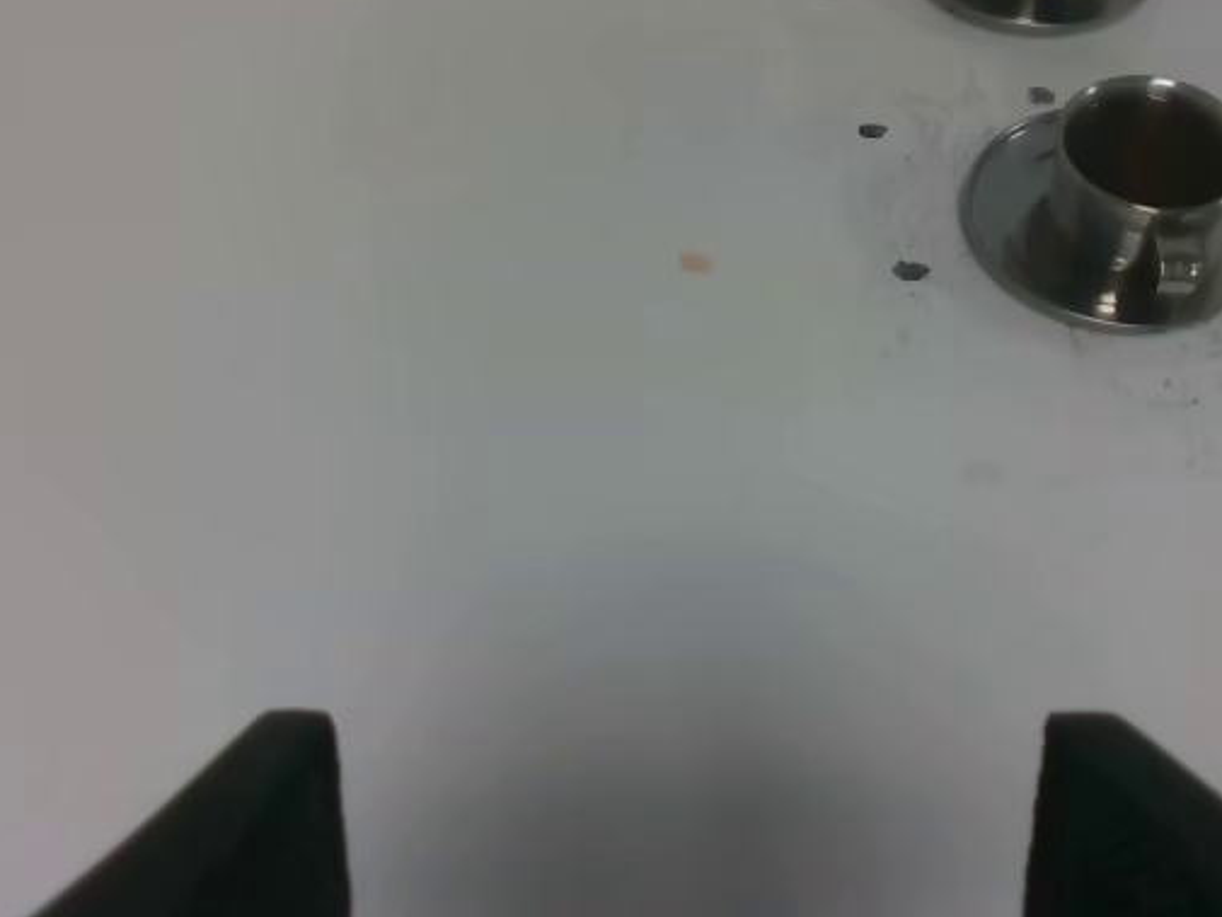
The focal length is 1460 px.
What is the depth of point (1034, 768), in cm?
37.7
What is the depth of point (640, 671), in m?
0.391
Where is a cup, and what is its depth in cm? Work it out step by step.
Location: (1153, 160)
Opposite edges: (1128, 286), (1169, 80)
Size in the image = √((1169 - 1128)² + (286 - 80)²) = 210 px
True size ≈ 6.6 cm
Depth = focal length · true size / size in the image = 1460 · 6.6 / 210 = 45.9 cm
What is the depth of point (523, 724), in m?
0.382
